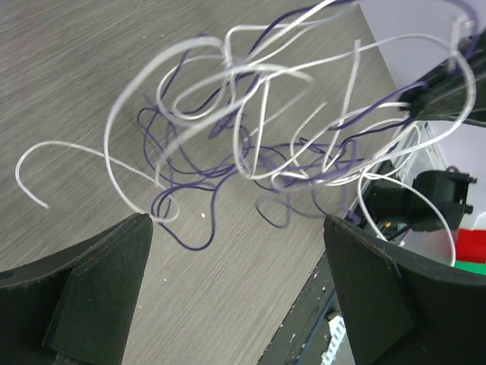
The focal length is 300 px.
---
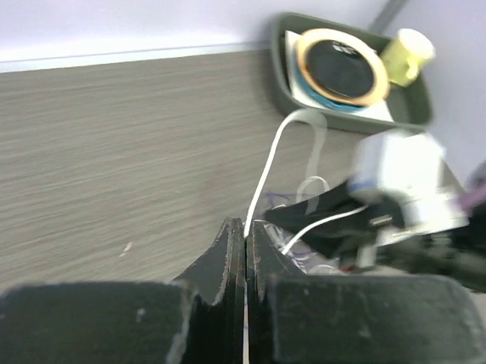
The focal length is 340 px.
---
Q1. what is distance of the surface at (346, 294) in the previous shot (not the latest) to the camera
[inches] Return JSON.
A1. {"result_in": 4.6}

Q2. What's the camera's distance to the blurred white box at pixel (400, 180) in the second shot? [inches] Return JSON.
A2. {"result_in": 7.2}

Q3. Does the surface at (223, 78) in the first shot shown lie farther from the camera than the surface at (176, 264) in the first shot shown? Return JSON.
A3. {"result": true}

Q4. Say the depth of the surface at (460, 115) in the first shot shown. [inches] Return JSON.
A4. {"result_in": 6.1}

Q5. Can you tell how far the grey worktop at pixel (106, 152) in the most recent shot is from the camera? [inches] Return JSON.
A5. {"result_in": 20.0}

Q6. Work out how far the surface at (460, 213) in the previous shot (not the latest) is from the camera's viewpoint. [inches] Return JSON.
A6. {"result_in": 15.8}

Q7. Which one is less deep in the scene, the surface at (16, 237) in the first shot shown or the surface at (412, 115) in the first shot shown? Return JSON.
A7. {"result": "surface at (412, 115) in the first shot shown"}

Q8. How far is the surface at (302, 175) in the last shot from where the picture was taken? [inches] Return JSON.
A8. {"result_in": 23.2}

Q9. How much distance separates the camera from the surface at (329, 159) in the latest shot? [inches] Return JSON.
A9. {"result_in": 24.6}

